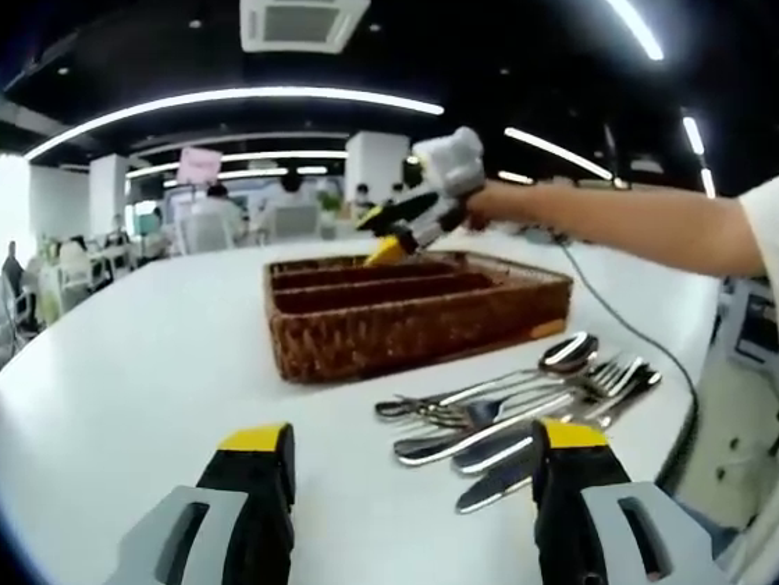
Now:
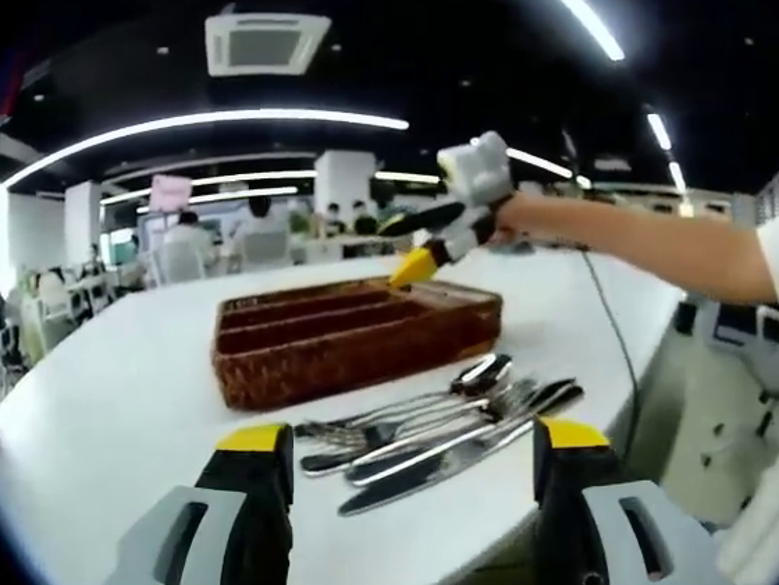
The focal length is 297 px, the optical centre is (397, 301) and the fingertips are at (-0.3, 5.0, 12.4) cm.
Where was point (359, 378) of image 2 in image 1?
[440, 351]
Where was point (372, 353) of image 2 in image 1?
[454, 323]
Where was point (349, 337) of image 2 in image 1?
[435, 304]
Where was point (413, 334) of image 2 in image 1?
[497, 307]
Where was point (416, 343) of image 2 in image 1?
[499, 316]
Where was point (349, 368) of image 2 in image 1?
[430, 339]
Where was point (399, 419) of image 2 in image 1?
[499, 397]
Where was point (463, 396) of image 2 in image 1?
[556, 375]
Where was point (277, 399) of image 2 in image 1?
[348, 371]
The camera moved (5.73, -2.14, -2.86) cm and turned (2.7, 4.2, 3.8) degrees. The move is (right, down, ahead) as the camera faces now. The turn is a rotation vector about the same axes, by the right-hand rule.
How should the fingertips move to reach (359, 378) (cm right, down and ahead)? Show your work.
In image 1: (440, 351)
Lens distortion: small
Corrected for the turn = (440, 351) rotated by (-2.7, -4.2, -3.8) degrees = (422, 363)
Parallax in x = 422 - 359 = 63 px
Pixels from centre = 422 - 397 = 25 px
Depth = (focal length * move right - pixels from centre * move ahead) / parallax = (297 * 5.73 - 25 * (-2.86)) / 63 = (1701.81 - (-71.5)) / 63 = 1773.31 / 63 = 28.1 cm
Right of the camera ≈ -3.7 cm
Down from the camera ≈ 7.4 cm
From the fingertips = (right, down, depth) - fingertips = (-3.7, 7.4, 28.1) - (-0.3, 5.0, 12.4) = (-3.4, 2.4, 15.7) cm
Between the fingers? no
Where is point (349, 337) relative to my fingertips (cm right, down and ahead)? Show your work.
In image 1: (435, 304)
Lens distortion: small
Corrected for the turn = (435, 304) rotated by (-2.7, -4.2, -3.8) degrees = (414, 316)
Parallax in x = 414 - 349 = 65 px
Pixels from centre = 414 - 397 = 17 px
Depth = (focal length * move right - pixels from centre * move ahead) / parallax = (297 * 5.73 - 17 * (-2.86)) / 65 = (1701.81 - (-48.62)) / 65 = 1750.43 / 65 = 26.9 cm
Right of the camera = (x - centre x) * depth / focal length = (349 - 397) * 26.9 / 297 = -4.3 cm
Down from the camera = (y - centre y) * depth / focal length = (337 - 301) * 26.9 / 297 = 3.3 cm
From the fingertips = (right, down, depth) - fingertips = (-4.3, 3.3, 26.9) - (-0.3, 5.0, 12.4) = (-4.0, -1.7, 14.5) cm
Between the fingers? no
